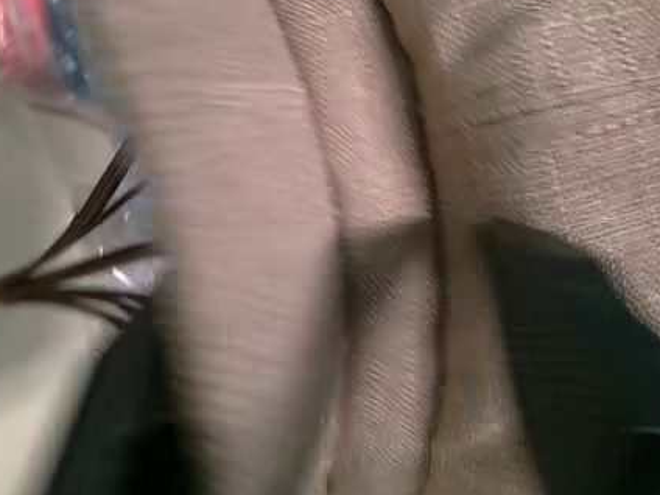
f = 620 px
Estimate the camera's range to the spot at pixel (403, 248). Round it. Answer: 11 cm.
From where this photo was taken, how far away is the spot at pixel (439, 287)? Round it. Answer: 12 cm.
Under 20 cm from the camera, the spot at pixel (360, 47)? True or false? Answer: True.
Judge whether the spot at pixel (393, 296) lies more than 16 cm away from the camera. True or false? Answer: False.
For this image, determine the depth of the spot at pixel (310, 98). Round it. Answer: 10 cm.
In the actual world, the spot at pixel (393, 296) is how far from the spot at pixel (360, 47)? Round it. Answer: 5 cm.
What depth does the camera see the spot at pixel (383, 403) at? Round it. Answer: 11 cm.
